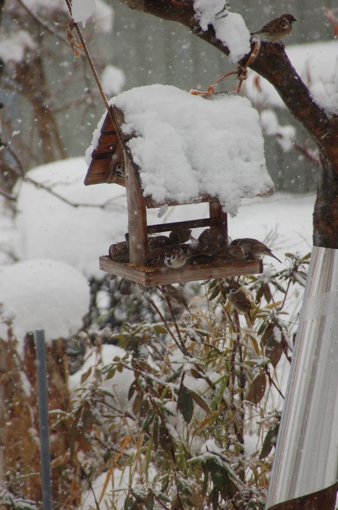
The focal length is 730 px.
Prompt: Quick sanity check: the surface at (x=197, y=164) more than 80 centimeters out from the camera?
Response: Yes

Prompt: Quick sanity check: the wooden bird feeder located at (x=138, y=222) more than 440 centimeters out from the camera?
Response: No

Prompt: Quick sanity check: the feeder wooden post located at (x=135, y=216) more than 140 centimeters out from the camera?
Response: Yes

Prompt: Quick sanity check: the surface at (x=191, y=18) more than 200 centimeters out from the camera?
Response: No

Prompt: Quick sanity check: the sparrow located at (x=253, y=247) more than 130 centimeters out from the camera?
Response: Yes

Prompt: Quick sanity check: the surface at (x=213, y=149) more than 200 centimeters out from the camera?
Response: No

